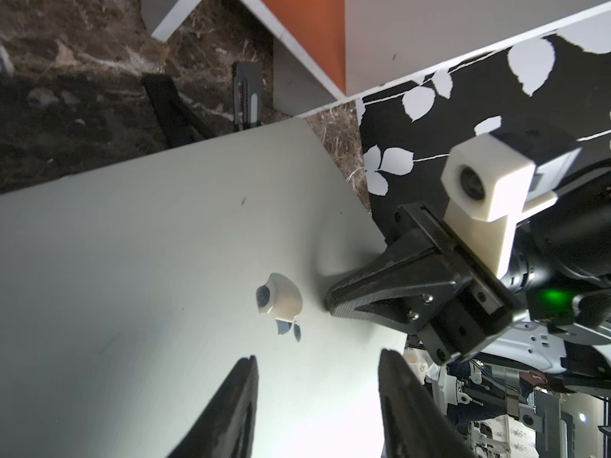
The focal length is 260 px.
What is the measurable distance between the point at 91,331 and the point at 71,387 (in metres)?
0.019

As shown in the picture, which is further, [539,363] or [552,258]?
[539,363]

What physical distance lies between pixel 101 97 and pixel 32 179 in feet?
0.259

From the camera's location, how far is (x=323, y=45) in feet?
0.886

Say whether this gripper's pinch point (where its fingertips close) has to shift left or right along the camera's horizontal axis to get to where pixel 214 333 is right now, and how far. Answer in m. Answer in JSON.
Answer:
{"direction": "left", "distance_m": 0.051}

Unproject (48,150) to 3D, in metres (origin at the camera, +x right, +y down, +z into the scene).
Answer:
(-0.180, -0.052, 0.183)

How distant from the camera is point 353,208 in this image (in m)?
0.273

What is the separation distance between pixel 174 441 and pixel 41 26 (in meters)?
0.264

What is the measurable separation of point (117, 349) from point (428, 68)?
32.6 centimetres

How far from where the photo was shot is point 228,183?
0.586 ft

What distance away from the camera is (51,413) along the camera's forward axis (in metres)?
0.096

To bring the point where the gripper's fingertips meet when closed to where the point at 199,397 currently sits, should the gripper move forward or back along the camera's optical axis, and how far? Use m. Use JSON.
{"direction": "forward", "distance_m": 0.028}

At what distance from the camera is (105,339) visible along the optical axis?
0.112 meters

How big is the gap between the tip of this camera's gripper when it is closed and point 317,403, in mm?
76

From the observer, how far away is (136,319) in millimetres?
121

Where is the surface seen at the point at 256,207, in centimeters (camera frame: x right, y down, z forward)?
(-3.6, -1.5, 18.7)

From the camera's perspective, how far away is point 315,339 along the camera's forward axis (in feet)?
0.551

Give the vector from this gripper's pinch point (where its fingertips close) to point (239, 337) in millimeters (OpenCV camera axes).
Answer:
(-40, 9, 51)

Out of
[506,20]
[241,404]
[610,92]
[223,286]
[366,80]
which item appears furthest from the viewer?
[610,92]

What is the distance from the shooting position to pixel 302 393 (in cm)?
15.1

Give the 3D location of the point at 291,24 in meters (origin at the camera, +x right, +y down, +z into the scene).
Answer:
(-0.012, -0.169, 0.223)

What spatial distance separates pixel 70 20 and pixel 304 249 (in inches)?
9.49

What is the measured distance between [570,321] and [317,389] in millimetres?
222

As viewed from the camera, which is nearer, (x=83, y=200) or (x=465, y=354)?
(x=83, y=200)

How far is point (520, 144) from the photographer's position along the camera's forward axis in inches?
4.51

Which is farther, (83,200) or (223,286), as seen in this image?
(223,286)

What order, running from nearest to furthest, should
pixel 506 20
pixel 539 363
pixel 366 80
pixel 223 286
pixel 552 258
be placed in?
1. pixel 223 286
2. pixel 552 258
3. pixel 506 20
4. pixel 366 80
5. pixel 539 363
